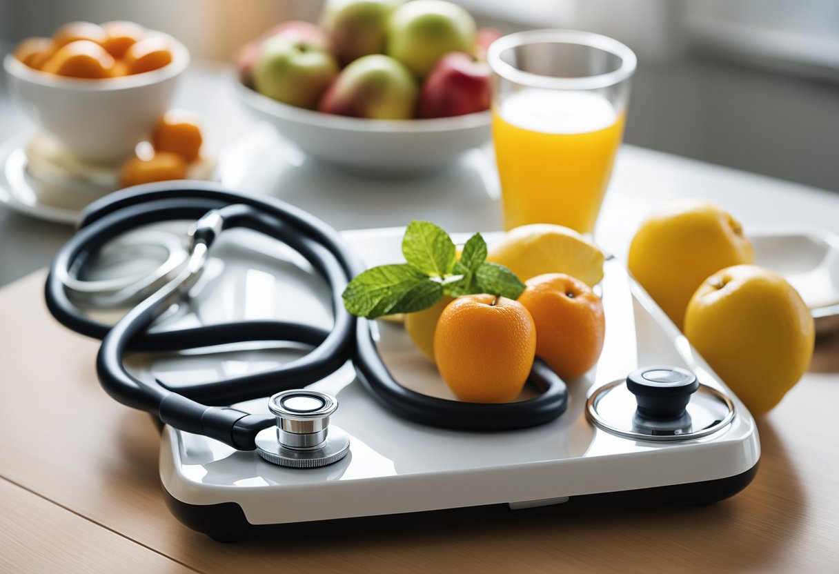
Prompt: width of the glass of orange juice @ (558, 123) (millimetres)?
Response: 81

